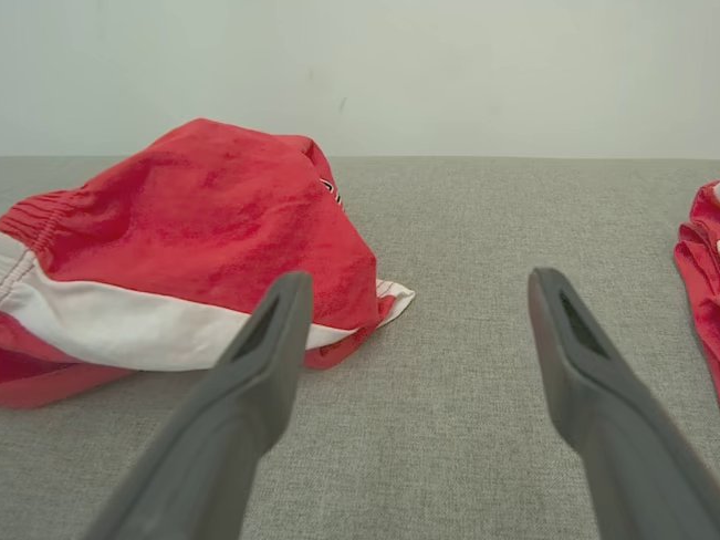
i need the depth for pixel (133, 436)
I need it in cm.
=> I'd say 23.9 centimetres.
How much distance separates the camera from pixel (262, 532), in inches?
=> It's about 7.9 inches away.
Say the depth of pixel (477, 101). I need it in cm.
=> That's 61.6 centimetres.
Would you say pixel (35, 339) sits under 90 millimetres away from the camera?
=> No.
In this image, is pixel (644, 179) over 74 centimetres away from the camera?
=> No.
